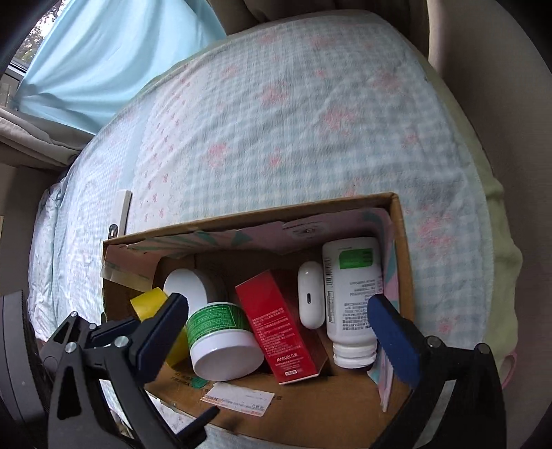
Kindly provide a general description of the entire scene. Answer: A black two-jawed gripper is positioned over an open cardboard box that holds an assortment of small containers and packages. The box rests on a surface covered with pale checked fabric bearing a faint pink pattern. A light blue cloth is visible in the background.
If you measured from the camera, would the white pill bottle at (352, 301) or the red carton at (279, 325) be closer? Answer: white pill bottle
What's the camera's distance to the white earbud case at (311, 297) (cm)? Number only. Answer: 16.2
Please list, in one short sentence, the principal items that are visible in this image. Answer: The image shows a cardboard box containing a red carton, white-capped containers, a small white oval object and a yellow item, together with patterned fabric and black gripper jaws.
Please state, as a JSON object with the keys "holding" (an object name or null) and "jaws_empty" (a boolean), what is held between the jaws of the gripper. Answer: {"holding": null, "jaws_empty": true}
